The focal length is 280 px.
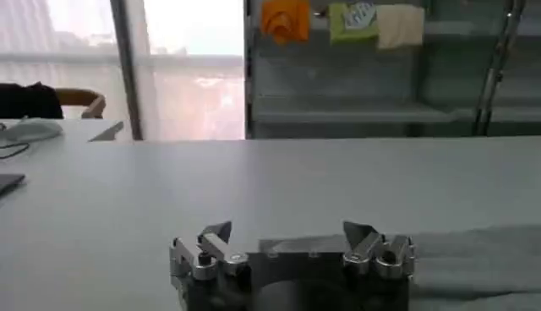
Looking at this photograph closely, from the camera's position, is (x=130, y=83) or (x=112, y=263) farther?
(x=130, y=83)

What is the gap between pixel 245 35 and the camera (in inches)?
37.37

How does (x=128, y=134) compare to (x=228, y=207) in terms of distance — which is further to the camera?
(x=128, y=134)

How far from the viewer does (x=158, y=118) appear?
1736 millimetres

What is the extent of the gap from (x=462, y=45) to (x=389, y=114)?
1.486ft

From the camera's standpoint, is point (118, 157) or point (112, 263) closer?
point (112, 263)

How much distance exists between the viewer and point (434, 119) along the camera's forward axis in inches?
48.05

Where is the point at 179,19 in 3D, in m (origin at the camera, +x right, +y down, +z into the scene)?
(-0.511, -0.779, 1.542)

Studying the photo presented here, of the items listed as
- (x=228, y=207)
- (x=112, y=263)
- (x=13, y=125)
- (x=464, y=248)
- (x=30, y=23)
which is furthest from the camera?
(x=30, y=23)

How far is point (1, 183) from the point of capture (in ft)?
1.25

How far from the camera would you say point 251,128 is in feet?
3.48

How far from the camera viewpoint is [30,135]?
595mm

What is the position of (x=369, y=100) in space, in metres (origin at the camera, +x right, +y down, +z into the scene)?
(0.502, -0.296, 1.419)

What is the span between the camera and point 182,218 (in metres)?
0.33

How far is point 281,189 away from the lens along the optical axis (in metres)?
0.41

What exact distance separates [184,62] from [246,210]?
1.50 meters

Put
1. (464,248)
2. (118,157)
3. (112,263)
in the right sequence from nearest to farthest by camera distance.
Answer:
(112,263)
(464,248)
(118,157)

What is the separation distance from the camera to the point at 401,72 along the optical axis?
151.6 centimetres

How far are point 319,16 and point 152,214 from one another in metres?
1.03

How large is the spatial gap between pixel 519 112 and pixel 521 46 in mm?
515

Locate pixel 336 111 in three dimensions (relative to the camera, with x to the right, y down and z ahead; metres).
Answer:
(0.282, -0.203, 1.203)

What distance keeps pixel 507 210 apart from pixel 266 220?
32.2 centimetres

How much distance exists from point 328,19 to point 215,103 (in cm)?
87.5
